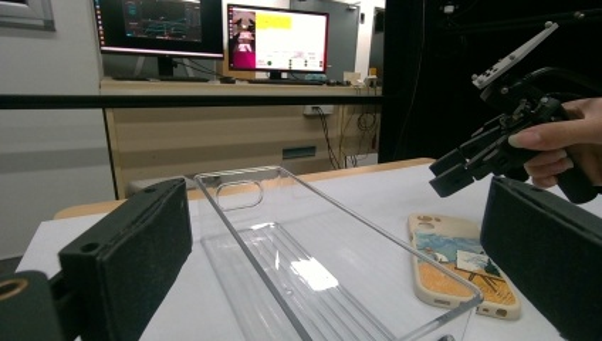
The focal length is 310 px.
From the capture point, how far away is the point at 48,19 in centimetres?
105.0

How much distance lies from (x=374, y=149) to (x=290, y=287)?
1.85m

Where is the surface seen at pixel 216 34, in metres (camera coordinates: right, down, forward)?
(-0.476, -0.755, 1.710)

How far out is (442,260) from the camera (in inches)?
11.57

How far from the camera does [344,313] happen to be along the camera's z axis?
0.24 metres

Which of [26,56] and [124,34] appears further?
[124,34]

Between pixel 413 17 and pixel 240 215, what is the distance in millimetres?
1517

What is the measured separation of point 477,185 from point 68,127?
1373 mm

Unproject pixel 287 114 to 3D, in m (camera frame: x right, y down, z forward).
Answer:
(-0.076, -0.297, 1.638)

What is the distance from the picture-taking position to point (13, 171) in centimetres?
112.0

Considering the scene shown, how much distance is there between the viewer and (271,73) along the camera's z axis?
1956 mm

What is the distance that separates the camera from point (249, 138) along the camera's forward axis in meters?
1.59

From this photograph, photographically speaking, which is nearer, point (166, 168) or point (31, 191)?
point (31, 191)

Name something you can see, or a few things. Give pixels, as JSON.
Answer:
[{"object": "phone case", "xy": [462, 267]}]

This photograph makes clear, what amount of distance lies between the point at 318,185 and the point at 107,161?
3.654 ft

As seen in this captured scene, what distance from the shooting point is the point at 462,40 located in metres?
1.48

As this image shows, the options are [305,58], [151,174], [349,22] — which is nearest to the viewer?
[151,174]

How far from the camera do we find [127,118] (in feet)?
4.22
